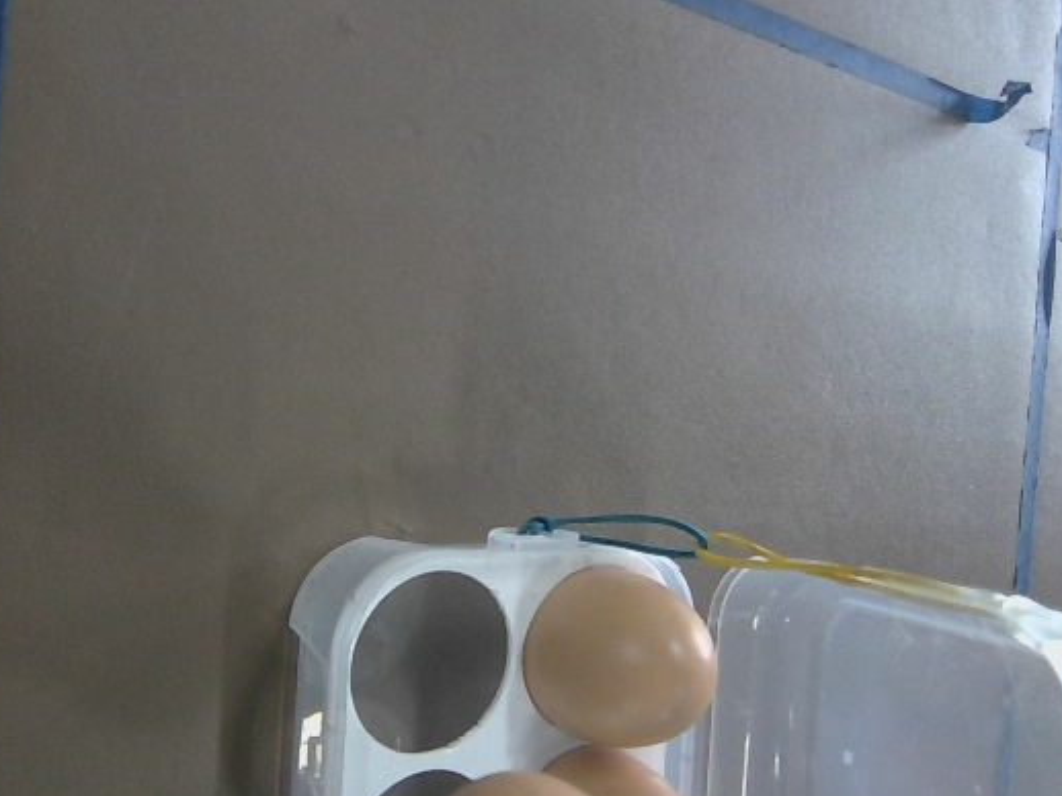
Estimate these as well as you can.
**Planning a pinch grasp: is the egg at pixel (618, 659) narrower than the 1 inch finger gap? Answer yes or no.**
no

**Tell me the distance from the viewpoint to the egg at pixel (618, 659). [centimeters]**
22.2 centimeters

